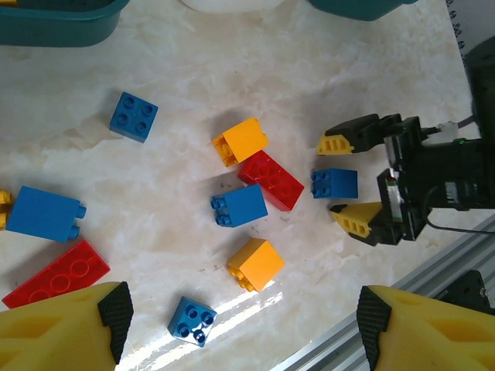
Operator: If the loose legos were slid straight toward the blue lego seen at (334, 183), would it move right or left across the image?
Robot: right
Operator: If a reach ended at the loose legos instead of the blue lego seen at (334, 183), which way must the arm go to fix it, right or left?
Robot: right
